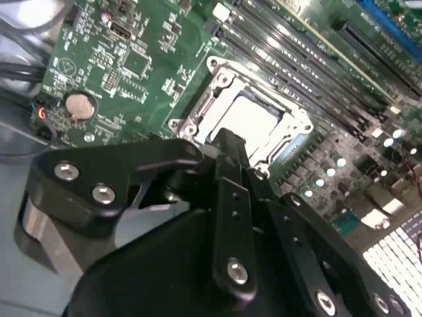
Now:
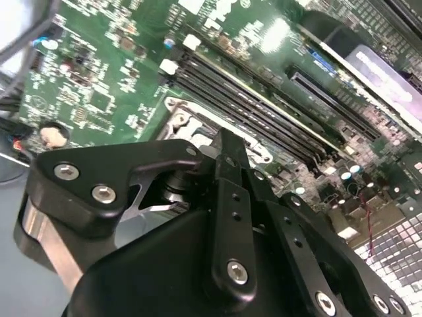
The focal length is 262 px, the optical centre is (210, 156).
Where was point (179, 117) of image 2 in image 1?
[221, 78]
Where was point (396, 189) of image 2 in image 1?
out of view
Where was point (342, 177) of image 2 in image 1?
[385, 144]
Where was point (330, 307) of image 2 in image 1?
on the gripper
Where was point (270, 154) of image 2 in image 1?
[311, 122]
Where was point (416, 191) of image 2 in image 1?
out of view
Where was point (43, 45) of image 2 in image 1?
out of view
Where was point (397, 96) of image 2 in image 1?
out of view
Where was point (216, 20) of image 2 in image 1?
out of view
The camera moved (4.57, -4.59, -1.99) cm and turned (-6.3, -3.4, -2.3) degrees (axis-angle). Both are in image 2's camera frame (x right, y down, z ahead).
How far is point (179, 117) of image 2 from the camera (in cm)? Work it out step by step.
In image 1: (221, 78)
Lens distortion: small
Corrected for the turn = (221, 78) rotated by (6.3, 3.4, 2.3) degrees = (241, 46)
Parallax in y = 46 − 117 = -71 px
Pixels from centre = 46 − 156 = -110 px
Depth = (focal length × move down − pixels from centre × move ahead) ÷ parallax = (262 × (-4.59) − (-110) × (-1.99)) ÷ (-71) = (-1202.58 − 218.9) ÷ (-71) = -1421.48 ÷ (-71) = 20.0 cm
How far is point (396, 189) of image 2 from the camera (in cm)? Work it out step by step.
In image 1: out of view, so can't triangulate
Estimated depth ≈ 23.0 cm
